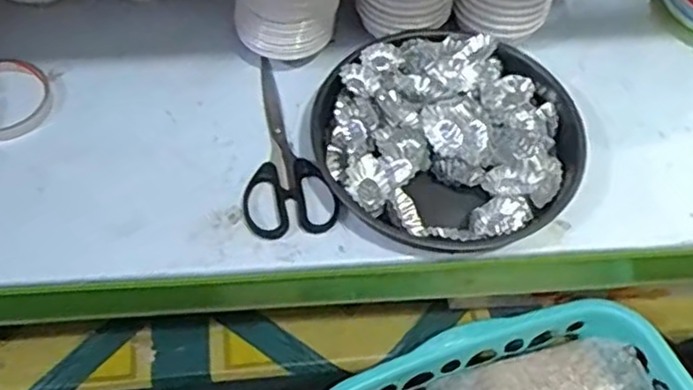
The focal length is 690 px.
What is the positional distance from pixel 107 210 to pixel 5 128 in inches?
4.89

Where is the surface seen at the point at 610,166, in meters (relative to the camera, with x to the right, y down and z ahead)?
(0.219, -0.023, 0.585)

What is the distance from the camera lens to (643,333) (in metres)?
0.615

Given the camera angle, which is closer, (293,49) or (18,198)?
(18,198)

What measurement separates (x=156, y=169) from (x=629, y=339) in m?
0.433

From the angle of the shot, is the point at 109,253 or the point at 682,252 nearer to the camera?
the point at 109,253

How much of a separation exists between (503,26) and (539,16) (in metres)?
0.033

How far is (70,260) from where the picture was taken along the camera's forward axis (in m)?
0.510

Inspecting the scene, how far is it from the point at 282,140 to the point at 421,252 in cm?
15.3

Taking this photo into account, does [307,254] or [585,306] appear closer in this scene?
[307,254]

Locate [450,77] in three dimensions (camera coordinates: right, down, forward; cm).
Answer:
(8.8, -10.0, 59.4)

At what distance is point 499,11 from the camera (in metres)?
0.621

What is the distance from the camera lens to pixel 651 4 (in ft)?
2.370

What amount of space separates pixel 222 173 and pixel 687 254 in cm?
38.3

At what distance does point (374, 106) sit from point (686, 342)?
386 mm

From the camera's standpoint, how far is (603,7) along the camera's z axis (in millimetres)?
709

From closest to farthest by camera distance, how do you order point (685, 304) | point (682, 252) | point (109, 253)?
point (109, 253), point (682, 252), point (685, 304)

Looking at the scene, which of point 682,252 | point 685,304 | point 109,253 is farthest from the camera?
point 685,304

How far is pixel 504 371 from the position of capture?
1.983ft

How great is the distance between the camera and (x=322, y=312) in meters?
0.648

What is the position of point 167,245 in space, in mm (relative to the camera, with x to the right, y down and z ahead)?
(-137, 39, 528)

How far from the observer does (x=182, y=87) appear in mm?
615

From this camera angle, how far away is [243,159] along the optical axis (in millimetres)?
577
